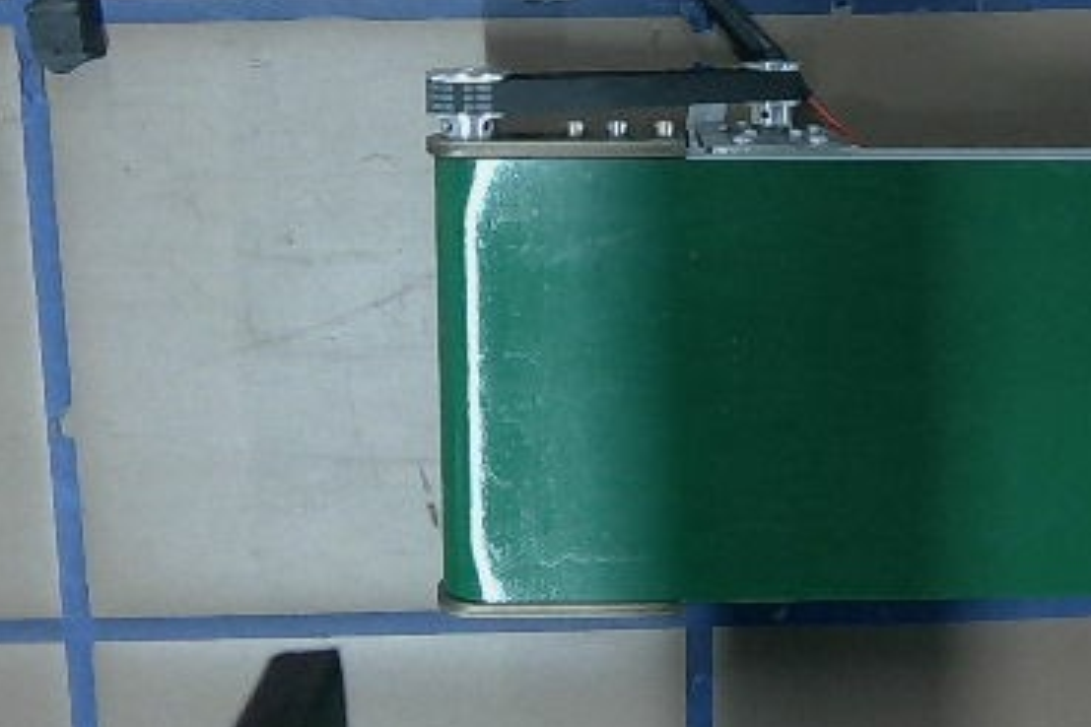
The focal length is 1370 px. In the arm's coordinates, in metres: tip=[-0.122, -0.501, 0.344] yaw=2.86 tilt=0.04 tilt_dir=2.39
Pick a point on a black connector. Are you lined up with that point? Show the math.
Black connector: pixel (63, 13)
Where the gripper would land: (659, 250)
Gap right in the picture ≈ -0.202 m
Gap up in the picture ≈ 0.078 m
Picture right, in the arm's axes = (cos(yaw), sin(yaw)) = (cos(2.86), sin(2.86)) = (-0.961, 0.278)
Picture up, in the arm's axes = (-sin(yaw), cos(yaw)) = (-0.278, -0.961)
Move = gap right · picture right + gap up · picture up = -0.202 · (-0.961, 0.278) + 0.078 · (-0.278, -0.961) = (0.172, -0.131) m
New position = tip + move = (-0.122, -0.501) + (0.172, -0.131) = (0.050, -0.632) m
Length of the move = √(0.172² + (-0.131)²) = 0.216 m
Lined up (within 0.02 m)? 0.216 ≥ 0.02, so no
